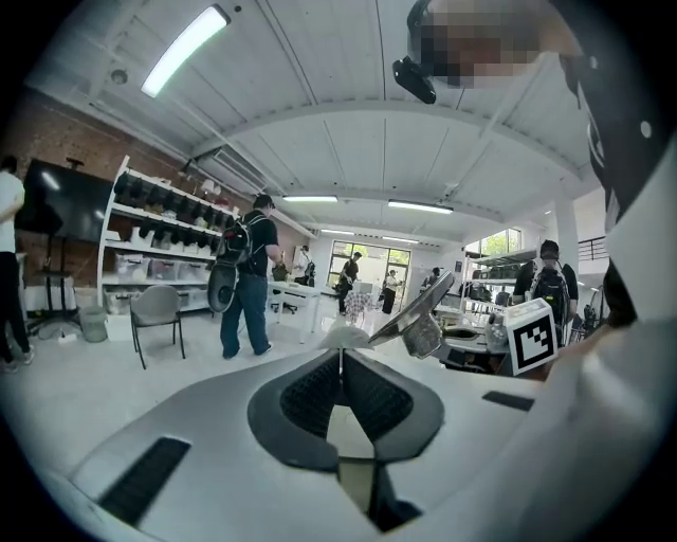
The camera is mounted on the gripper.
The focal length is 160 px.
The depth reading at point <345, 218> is 4.9 meters.
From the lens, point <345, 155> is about 2.1 meters away.
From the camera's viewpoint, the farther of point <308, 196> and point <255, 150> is point <308, 196>.
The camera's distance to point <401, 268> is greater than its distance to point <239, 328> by 2.8 meters.
